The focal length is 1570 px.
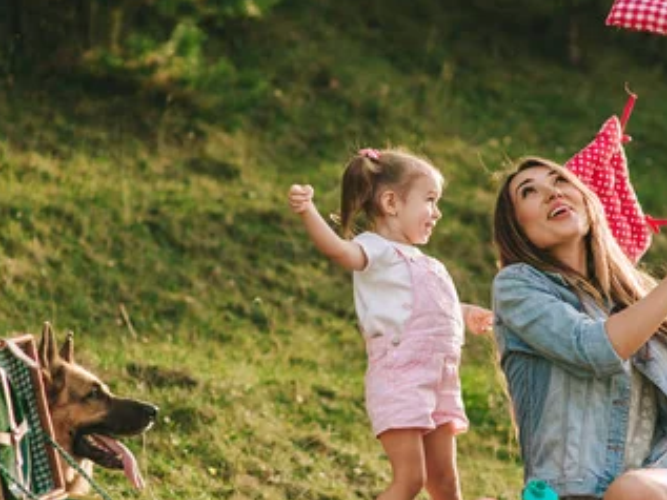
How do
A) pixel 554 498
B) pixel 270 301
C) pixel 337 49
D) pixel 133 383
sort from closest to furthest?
pixel 554 498
pixel 133 383
pixel 270 301
pixel 337 49

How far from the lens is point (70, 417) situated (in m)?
6.89

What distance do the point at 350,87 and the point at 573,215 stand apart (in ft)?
36.7

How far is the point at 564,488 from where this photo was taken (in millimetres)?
5904

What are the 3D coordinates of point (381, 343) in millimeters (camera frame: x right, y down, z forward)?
(196, 379, 6356)

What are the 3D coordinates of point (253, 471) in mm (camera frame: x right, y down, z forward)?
(-459, 1276, 9057)

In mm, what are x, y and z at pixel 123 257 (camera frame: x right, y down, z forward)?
(-1620, 58, 12215)

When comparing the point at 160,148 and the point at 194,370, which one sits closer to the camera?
the point at 194,370

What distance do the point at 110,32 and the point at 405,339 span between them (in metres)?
9.09

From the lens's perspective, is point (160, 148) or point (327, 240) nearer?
point (327, 240)

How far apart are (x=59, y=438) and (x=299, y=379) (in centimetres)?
408

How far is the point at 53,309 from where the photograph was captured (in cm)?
1118

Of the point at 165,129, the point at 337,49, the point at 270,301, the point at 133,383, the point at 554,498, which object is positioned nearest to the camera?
the point at 554,498

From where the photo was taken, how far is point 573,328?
580 centimetres

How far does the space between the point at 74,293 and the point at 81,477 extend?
15.6 ft

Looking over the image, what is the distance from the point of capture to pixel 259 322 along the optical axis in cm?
1215

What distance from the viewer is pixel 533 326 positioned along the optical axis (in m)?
5.90

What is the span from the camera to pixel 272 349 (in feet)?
38.5

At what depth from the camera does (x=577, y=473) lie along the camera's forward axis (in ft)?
19.3

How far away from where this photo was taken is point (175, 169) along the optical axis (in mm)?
14150

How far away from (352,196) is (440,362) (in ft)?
2.68

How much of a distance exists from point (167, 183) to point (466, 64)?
6.42 meters
